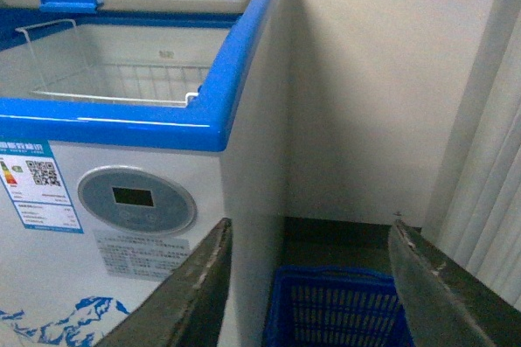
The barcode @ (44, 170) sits 30.1 centimetres from the gripper's fingertips.
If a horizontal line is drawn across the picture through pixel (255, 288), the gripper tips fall above it.
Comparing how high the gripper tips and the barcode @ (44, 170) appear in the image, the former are lower.
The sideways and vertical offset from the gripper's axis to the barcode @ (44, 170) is 21.9 centimetres left and 9.8 centimetres down.
